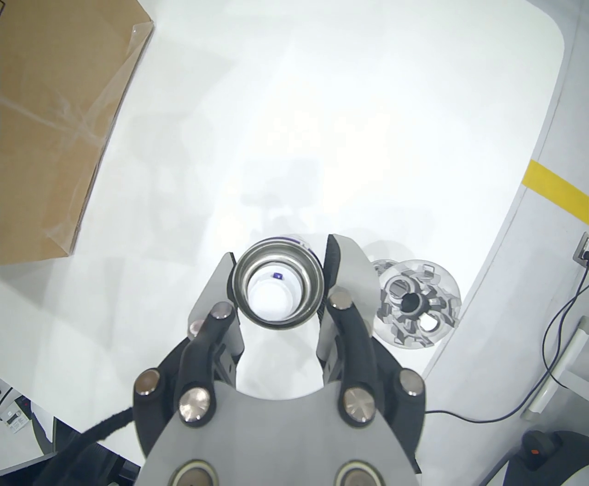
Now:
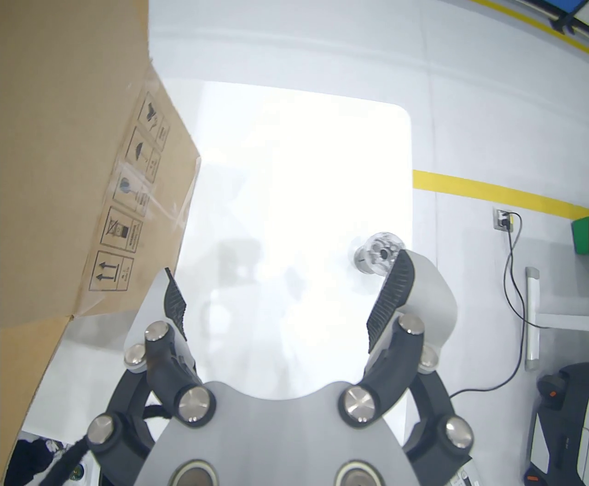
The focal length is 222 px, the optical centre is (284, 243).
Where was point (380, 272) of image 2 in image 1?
[388, 330]
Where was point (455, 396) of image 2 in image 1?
[434, 413]
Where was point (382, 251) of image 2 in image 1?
[408, 297]
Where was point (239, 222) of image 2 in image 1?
[186, 157]
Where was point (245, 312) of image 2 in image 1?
[165, 297]
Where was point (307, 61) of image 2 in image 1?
out of view
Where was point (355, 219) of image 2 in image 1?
[389, 208]
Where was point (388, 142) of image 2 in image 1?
[514, 77]
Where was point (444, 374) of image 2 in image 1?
[431, 389]
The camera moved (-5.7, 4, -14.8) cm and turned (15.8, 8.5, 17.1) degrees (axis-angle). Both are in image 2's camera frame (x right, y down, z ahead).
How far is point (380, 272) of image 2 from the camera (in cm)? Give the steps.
Match in image 1: (388, 330)
Lens distortion: small
Corrected for the turn = (388, 330) rotated by (-15.8, -8.5, -17.1) degrees = (393, 366)
Parallax in y = 366 − 272 = 94 px
Pixels from centre = 366 − 243 = 123 px
Depth = (focal length × move down − pixels from centre × move ahead) ÷ parallax = (222 × 4 − 123 × (-14.8)) ÷ 94 = (888 − (-1820.4)) ÷ 94 = 2708.4 ÷ 94 = 28.8 cm
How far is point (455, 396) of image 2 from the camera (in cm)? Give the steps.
Match in image 1: (434, 413)
Lens distortion: too large to triangulate
Depth ≈ 86.4 cm
